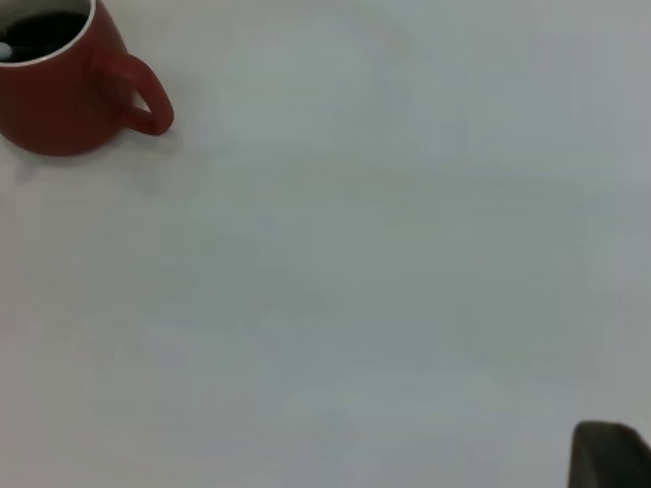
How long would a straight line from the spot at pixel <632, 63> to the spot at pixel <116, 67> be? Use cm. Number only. 34.8
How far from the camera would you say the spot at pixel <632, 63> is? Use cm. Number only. 61.4
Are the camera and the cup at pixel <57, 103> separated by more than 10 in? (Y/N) Y
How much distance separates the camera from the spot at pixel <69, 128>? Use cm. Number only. 54.6
